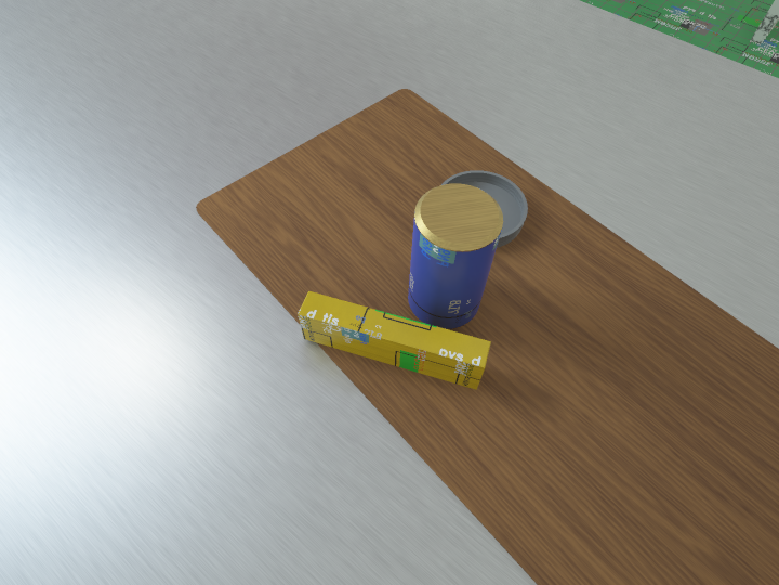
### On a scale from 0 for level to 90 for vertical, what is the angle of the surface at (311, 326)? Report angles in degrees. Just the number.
90

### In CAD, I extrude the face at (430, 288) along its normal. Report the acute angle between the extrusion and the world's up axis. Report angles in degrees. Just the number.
90

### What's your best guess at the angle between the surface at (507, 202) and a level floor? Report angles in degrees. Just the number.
1

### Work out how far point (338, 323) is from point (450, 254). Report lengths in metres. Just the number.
0.111

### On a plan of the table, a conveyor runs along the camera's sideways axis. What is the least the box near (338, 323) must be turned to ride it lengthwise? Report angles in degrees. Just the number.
18

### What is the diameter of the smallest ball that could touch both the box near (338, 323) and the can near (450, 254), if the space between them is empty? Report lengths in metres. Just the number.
0.021

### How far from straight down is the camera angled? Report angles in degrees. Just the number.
33

